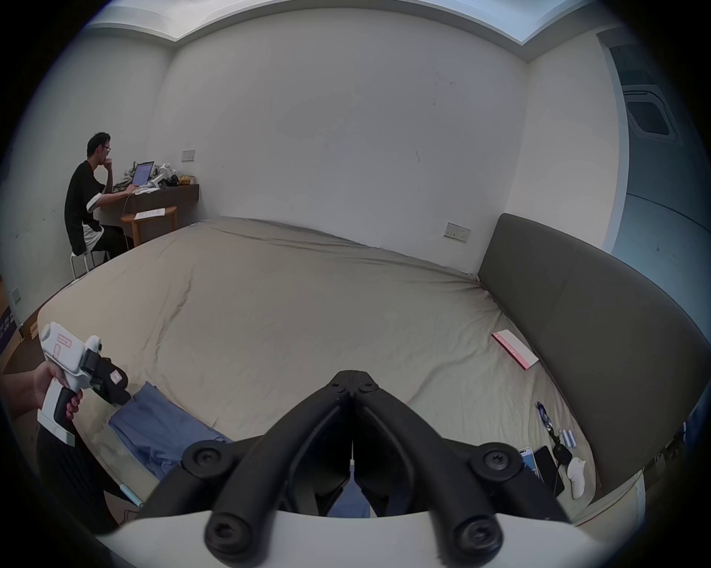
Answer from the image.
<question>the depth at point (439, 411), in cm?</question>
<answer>40.5 cm</answer>
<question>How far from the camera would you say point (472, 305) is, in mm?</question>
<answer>944 mm</answer>
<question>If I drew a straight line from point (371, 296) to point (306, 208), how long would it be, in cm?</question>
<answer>85.9 cm</answer>
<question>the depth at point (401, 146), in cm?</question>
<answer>109.3 cm</answer>
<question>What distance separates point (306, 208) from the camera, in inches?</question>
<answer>52.3 in</answer>
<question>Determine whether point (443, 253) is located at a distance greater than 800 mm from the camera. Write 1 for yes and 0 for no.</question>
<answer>1</answer>
